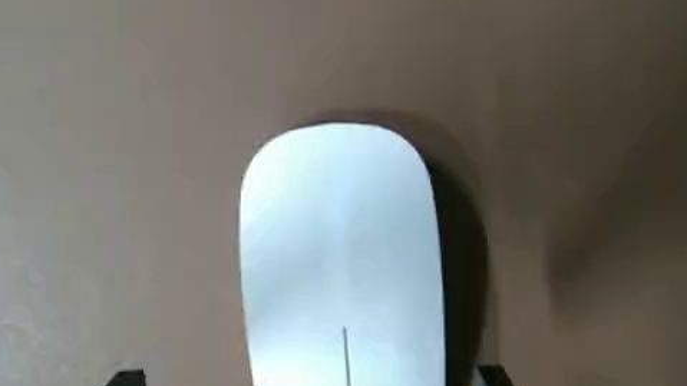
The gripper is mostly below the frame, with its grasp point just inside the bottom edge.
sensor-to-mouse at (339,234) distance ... 15.9 cm
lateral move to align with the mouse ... 0.7 cm to the right
